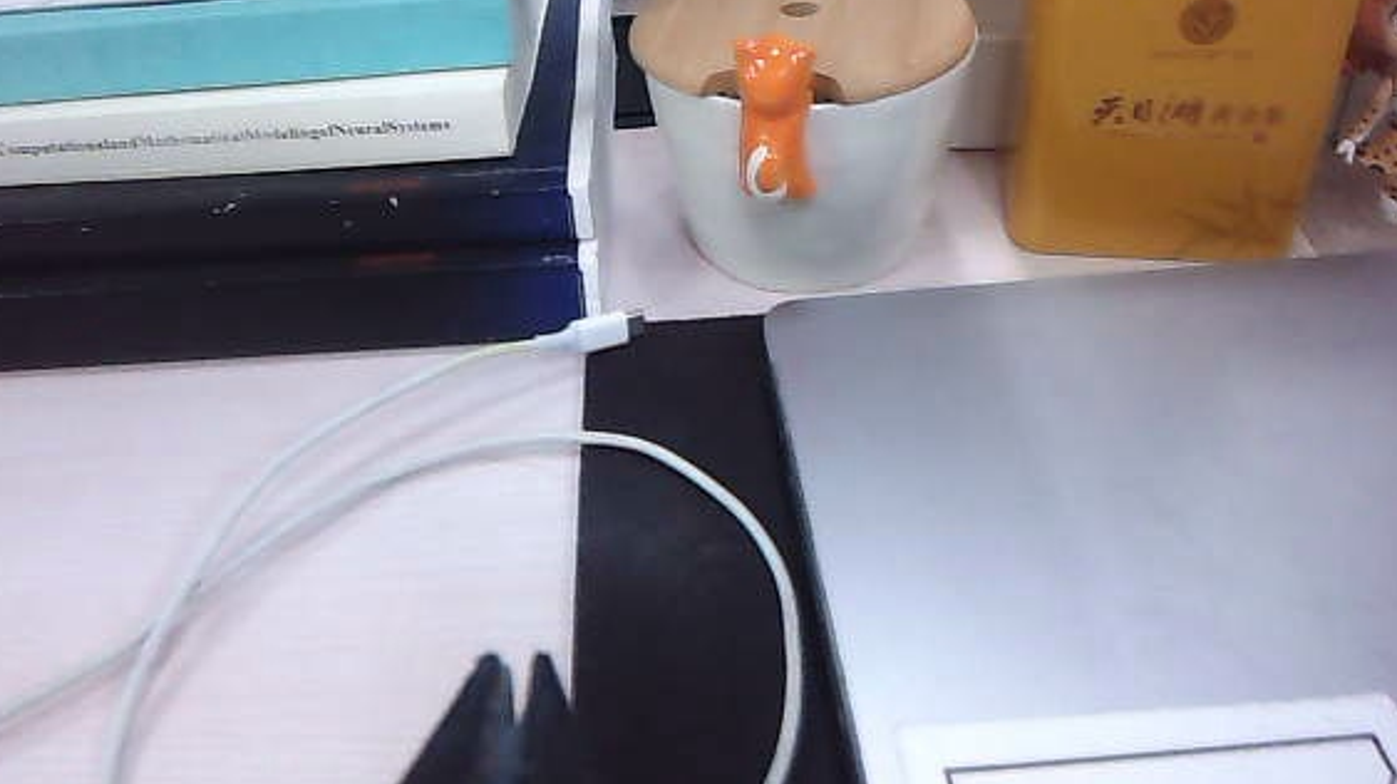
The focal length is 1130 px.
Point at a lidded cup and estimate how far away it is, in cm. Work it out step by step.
Position in the image: (805, 152)
Endpoints: (658, 121), (949, 121)
Span in the image = 949 − 658 = 291 px
Real span ≈ 8.6 cm
Depth = focal length × real span / span in the image = 1130 × 8.6 / 291 = 33.4 cm
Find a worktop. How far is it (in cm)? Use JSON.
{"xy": [23, 534], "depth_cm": 30.0}
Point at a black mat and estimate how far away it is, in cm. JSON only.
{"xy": [671, 390], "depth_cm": 32.4}
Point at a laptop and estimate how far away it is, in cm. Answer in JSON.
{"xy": [1093, 490], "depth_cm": 25.7}
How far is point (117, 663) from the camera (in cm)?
26.4
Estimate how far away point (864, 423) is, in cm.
28.0
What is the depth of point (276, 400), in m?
0.34
